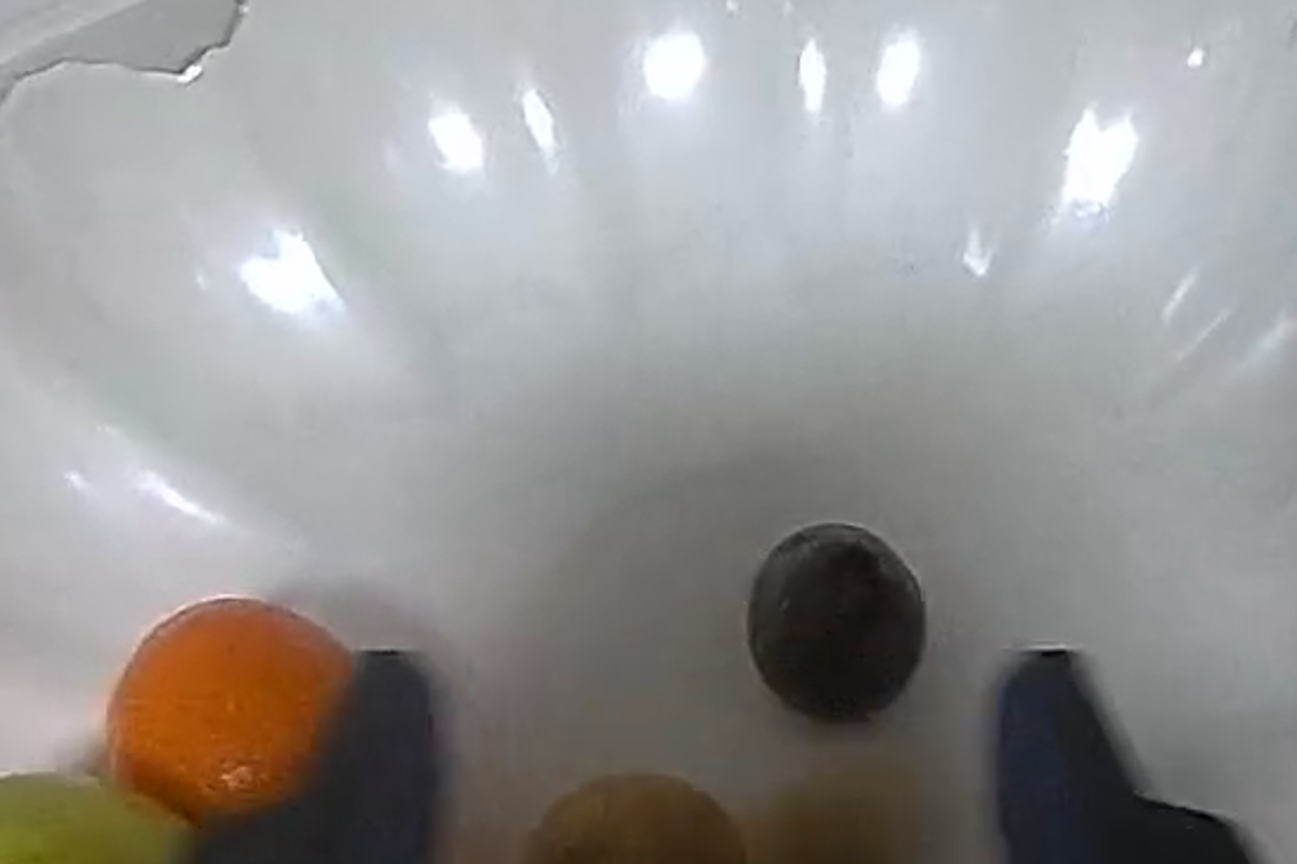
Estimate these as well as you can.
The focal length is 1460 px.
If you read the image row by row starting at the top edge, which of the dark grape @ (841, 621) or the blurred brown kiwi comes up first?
the dark grape
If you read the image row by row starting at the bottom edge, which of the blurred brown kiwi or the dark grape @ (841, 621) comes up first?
the blurred brown kiwi
